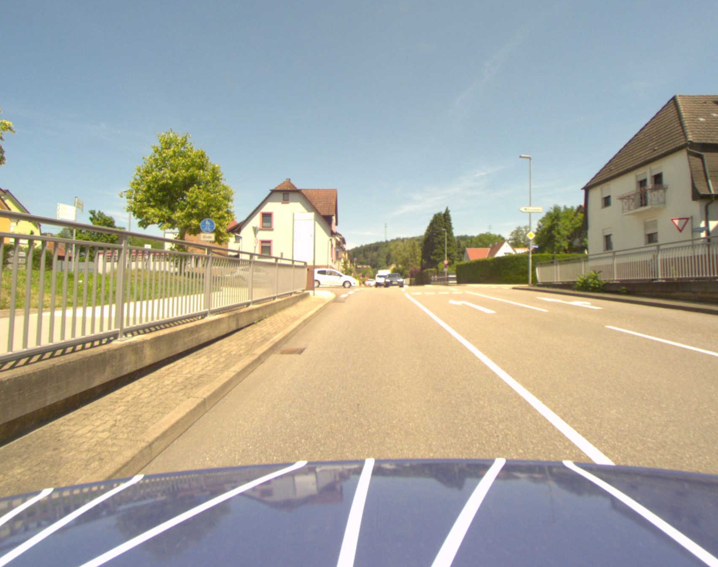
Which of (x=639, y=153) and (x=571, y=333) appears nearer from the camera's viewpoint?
(x=571, y=333)

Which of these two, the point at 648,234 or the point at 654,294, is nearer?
the point at 654,294

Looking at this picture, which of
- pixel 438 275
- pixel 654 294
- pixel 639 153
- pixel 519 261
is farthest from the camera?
pixel 438 275

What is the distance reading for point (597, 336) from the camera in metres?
8.03

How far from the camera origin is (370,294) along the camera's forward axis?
22.3 m

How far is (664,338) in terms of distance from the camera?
7469 millimetres

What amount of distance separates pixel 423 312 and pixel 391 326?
10.1ft

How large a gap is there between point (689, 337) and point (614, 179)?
19877mm

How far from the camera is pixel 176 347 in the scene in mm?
5601

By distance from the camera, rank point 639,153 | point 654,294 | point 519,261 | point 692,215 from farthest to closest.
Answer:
point 519,261, point 639,153, point 692,215, point 654,294

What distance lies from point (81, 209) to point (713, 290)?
24165 mm

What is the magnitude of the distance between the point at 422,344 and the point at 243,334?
3.86m

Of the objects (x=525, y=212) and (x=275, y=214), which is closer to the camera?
(x=525, y=212)

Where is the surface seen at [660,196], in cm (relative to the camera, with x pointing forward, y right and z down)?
(1987, 1607, -464)

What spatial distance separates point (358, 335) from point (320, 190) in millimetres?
36330

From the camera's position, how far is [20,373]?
11.1ft

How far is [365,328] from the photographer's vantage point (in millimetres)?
10047

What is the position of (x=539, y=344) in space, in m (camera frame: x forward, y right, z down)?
(7.43, 3.51, 1.17)

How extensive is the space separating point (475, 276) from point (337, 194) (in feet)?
58.1

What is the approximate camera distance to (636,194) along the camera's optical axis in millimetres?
21725

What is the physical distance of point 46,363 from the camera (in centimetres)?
371

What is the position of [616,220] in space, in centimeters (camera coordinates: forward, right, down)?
(2361, 1618, -397)

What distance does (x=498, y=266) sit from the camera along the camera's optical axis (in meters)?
38.4
